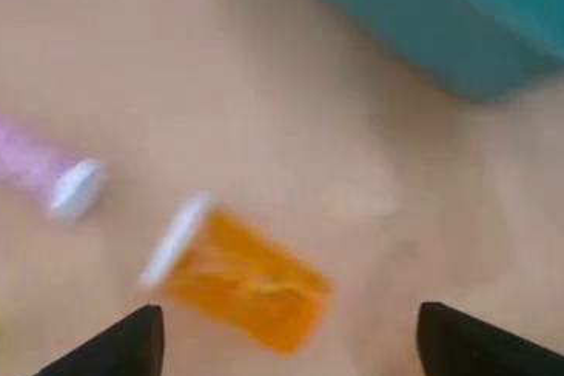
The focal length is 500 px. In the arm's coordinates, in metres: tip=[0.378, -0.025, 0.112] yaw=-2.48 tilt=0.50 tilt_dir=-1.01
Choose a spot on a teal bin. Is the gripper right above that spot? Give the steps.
Teal bin: pixel (496, 26)
Going straight down, the gripper lands at: (256, 320)
Error right in the picture ≈ 0.083 m
Error up in the picture ≈ 0.107 m
Picture right, in the arm's axes = (cos(yaw), sin(yaw)) = (cos(-2.48), sin(-2.48)) = (-0.789, -0.614)
Picture up, in the arm's axes = (-sin(yaw), cos(yaw)) = (0.614, -0.789)
Move = error right * picture right + error up * picture up = 0.083 * (-0.789, -0.614) + 0.107 * (0.614, -0.789) = (0.000, -0.135) m
New position = tip + move = (0.378, -0.025) + (0.000, -0.135) = (0.378, -0.160) m
Distance to move = sqrt(0.000^2 + (-0.135)^2) = 0.135 m
Lined up (within 0.02 m)? 0.135 >= 0.02, so no
